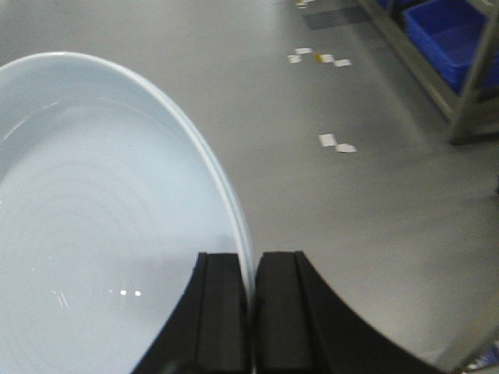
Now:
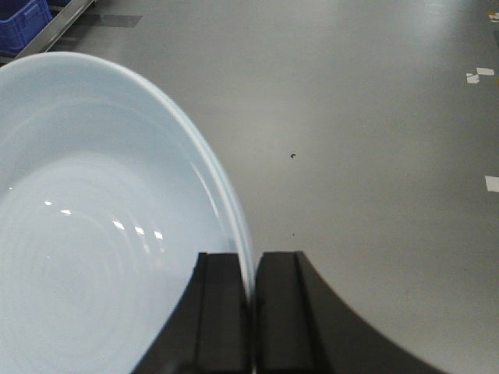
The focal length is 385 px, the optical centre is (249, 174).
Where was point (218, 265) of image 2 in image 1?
on the gripper
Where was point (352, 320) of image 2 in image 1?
on the gripper
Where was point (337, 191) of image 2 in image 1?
[316, 198]
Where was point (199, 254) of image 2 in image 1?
on the gripper
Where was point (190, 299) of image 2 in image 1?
on the gripper
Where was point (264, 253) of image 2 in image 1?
on the gripper
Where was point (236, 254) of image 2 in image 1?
on the gripper
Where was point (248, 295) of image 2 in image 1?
on the gripper
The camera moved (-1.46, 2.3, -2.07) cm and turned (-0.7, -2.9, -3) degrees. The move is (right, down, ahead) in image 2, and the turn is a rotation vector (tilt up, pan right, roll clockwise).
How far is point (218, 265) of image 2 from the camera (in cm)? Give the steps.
In image 1: it moves with the camera, so can't triangulate
Estimated depth ≈ 10.2 cm
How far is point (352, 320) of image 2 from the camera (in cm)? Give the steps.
In image 1: it moves with the camera, so can't triangulate
Estimated depth ≈ 7.8 cm
